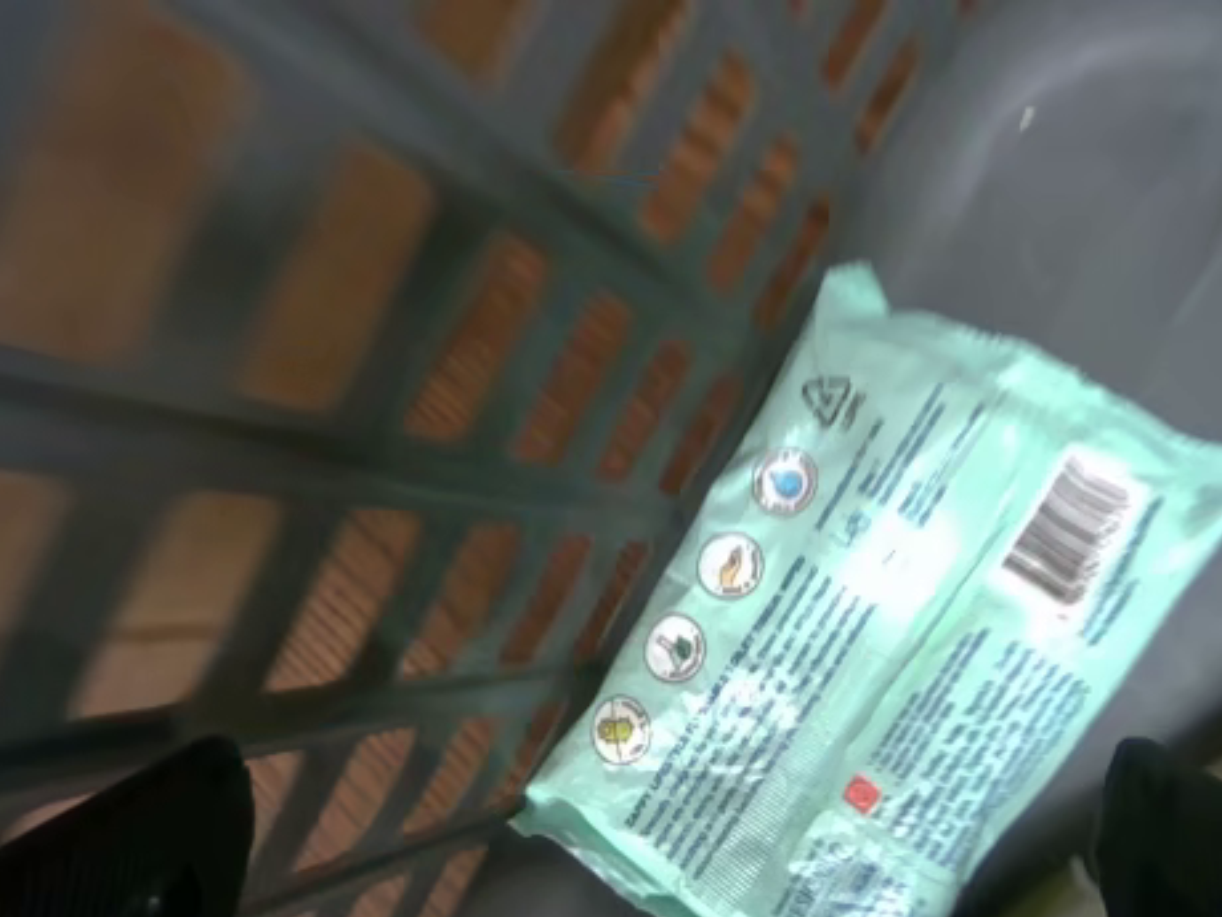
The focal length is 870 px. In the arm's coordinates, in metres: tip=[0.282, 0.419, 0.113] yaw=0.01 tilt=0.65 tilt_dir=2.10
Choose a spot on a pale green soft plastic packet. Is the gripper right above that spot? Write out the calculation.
Pale green soft plastic packet: pixel (962, 522)
Where the gripper would land: (786, 699)
Error right in the image ~ 0.031 m
Error up in the image ~ 0.032 m
Image right, in the arm's axes = (cos(yaw), sin(yaw)) = (cos(0.01), sin(0.01)) = (1.000, 0.010)
Image up, in the arm's axes = (-sin(yaw), cos(yaw)) = (-0.010, 1.000)
Move = error right * image right + error up * image up = 0.031 * (1.000, 0.010) + 0.032 * (-0.010, 1.000) = (0.031, 0.032) m
New position = tip + move = (0.282, 0.419) + (0.031, 0.032) = (0.313, 0.451) m
Length of the move = sqrt(0.031**2 + 0.032**2) = 0.045 m
Lined up (within 0.02 m)? 0.045 >= 0.02, so no
